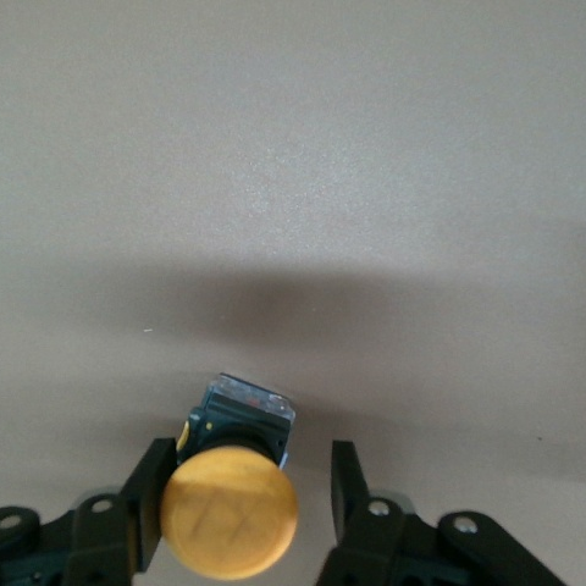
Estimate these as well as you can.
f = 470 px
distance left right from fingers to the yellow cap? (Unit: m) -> left by 0.005 m
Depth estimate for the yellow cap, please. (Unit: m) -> roughly 0.122 m
